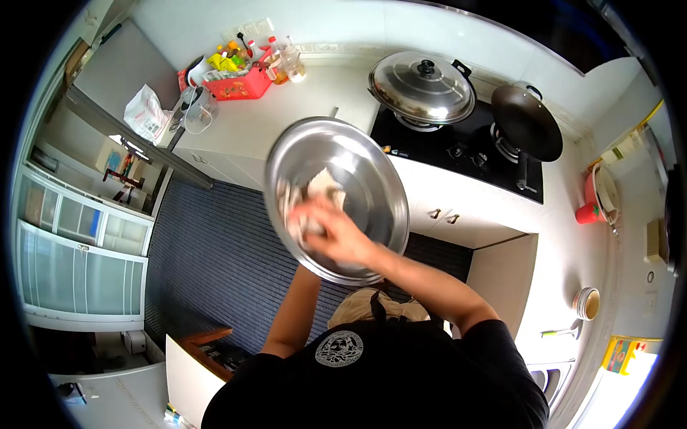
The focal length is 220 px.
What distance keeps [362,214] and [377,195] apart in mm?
56

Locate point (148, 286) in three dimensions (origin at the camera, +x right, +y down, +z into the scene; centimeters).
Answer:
(-215.8, 74.1, 156.9)

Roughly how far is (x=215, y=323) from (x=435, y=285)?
1.845 meters

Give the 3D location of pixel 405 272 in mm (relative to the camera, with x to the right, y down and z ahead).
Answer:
(91, 83, 326)

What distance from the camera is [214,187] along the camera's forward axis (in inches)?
66.36

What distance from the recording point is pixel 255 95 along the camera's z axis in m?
0.884

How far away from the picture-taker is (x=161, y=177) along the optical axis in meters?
1.813

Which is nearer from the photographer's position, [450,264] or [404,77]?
[404,77]

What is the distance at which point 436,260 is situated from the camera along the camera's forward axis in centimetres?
137.4

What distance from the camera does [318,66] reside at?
0.852 m

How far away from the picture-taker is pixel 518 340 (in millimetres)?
489

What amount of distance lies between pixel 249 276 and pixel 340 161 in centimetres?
143.1

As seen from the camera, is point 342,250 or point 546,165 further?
point 546,165

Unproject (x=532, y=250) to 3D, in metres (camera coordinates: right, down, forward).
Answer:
(0.675, 0.115, 0.584)

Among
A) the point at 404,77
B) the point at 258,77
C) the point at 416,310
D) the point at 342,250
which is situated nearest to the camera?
the point at 342,250

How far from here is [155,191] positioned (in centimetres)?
182.7

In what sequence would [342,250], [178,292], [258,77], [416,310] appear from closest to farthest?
[342,250] < [416,310] < [258,77] < [178,292]

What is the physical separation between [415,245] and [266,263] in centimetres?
107.6

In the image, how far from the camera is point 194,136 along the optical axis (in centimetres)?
95.3

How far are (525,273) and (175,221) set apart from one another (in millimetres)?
2616

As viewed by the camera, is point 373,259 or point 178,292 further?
point 178,292

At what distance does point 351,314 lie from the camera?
0.497 m

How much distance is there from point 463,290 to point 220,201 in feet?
6.048
